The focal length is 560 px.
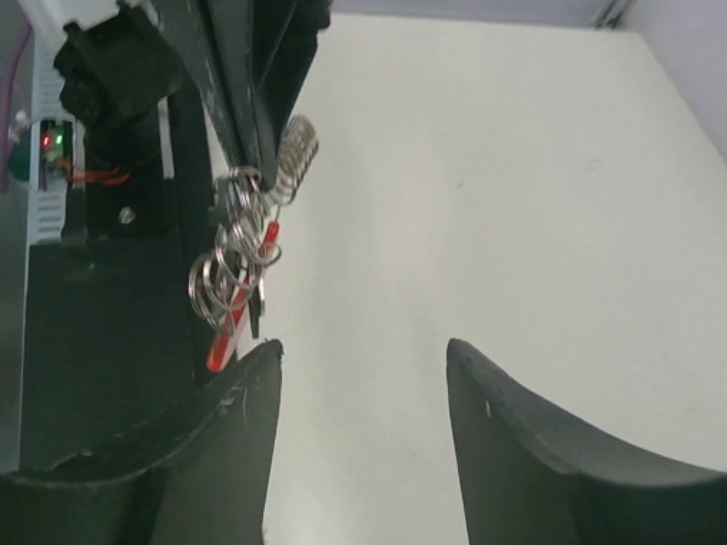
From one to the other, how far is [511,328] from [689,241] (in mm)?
298

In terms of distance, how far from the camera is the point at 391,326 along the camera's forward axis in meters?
0.53

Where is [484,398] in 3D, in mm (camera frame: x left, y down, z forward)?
(-22, 23, 101)

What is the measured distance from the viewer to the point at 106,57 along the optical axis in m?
0.43

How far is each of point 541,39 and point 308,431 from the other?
67.8 centimetres

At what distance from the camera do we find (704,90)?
80.1cm

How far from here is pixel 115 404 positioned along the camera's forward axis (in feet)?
1.41

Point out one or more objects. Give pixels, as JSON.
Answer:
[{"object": "rings", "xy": [229, 259]}, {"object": "short coiled spring", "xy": [296, 158]}]

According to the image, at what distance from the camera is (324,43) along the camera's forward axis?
2.332 feet

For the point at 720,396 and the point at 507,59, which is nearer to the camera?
the point at 720,396

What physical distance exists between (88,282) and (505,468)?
0.47m

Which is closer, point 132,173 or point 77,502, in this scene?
point 77,502

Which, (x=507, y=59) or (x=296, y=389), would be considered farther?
(x=507, y=59)

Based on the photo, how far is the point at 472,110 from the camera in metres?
0.71

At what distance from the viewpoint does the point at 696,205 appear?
718 mm

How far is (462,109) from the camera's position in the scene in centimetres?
70.6

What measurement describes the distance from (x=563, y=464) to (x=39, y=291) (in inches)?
19.25

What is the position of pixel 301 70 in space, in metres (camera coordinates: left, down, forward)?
(0.026, -0.086, 0.240)
